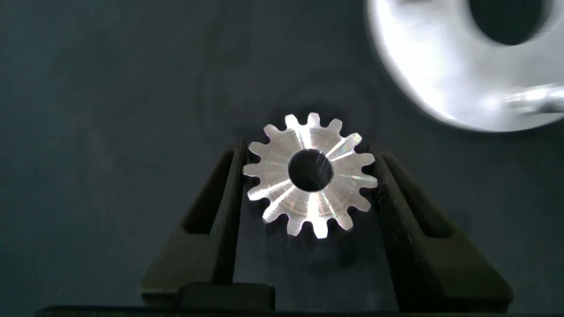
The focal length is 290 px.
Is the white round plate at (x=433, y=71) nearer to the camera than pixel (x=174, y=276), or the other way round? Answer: Going with pixel (x=174, y=276).
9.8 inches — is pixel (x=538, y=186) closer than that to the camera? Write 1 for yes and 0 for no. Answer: 1
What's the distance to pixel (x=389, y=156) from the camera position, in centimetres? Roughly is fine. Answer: Depth: 11 centimetres.
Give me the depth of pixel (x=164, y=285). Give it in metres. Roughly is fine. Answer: Roughly 0.06 metres from the viewpoint.
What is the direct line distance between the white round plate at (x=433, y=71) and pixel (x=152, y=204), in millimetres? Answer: That's roughly 167 millimetres.
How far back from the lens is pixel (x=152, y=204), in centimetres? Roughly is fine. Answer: The depth is 16 centimetres.
